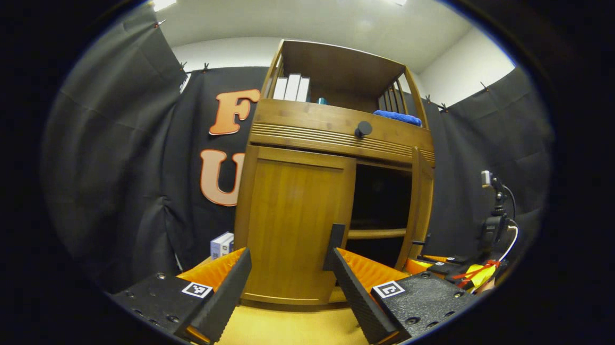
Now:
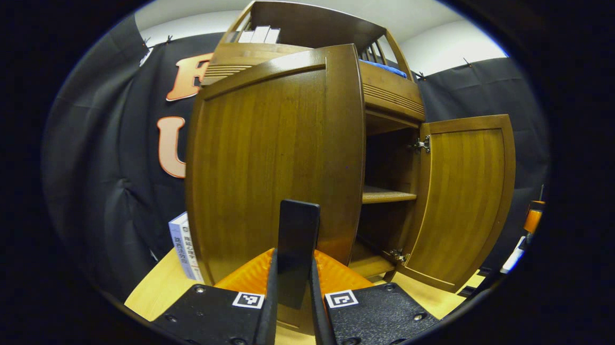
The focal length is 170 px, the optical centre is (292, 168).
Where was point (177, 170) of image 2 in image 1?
[217, 198]
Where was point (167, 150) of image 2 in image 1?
[209, 179]
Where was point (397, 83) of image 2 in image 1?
[410, 134]
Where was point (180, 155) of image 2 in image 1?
[221, 186]
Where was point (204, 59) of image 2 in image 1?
[243, 96]
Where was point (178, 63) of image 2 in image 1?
[218, 97]
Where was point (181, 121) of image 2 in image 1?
[223, 155]
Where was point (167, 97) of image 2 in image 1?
[210, 131]
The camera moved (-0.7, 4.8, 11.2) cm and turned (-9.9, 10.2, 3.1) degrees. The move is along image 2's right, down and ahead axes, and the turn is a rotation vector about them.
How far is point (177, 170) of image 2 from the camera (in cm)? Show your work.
Match in image 1: (217, 198)
Lens distortion: too large to triangulate
Depth ≈ 66.9 cm
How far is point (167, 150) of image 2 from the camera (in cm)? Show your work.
Match in image 1: (209, 179)
Lens distortion: too large to triangulate
Depth ≈ 64.5 cm
